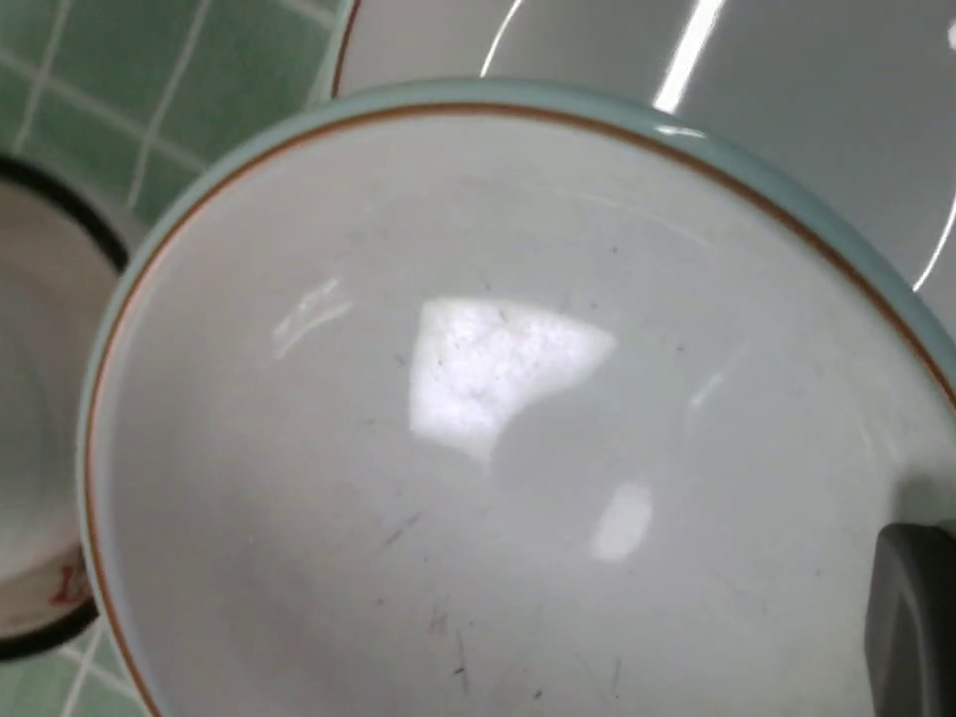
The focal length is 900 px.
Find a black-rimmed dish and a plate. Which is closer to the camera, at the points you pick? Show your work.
Black-rimmed dish: pixel (7, 399), depth ≈ 17.6 cm
Plate: pixel (814, 129), depth ≈ 20.0 cm
Depths: 17.6 < 20.0
Closer to the camera: black-rimmed dish
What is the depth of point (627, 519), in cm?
12.8
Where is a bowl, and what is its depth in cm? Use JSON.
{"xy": [526, 417], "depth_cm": 12.6}
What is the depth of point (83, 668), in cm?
26.0
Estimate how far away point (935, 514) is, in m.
0.105
